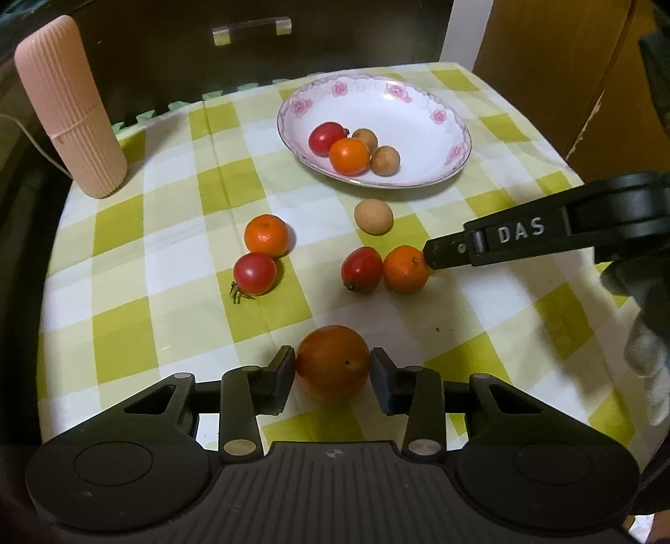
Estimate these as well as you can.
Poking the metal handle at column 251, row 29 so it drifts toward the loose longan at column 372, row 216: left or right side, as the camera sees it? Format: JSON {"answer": "left"}
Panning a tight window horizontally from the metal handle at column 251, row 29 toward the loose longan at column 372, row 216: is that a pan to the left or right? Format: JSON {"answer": "right"}
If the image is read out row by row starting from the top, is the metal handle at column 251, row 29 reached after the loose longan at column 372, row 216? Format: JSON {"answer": "no"}
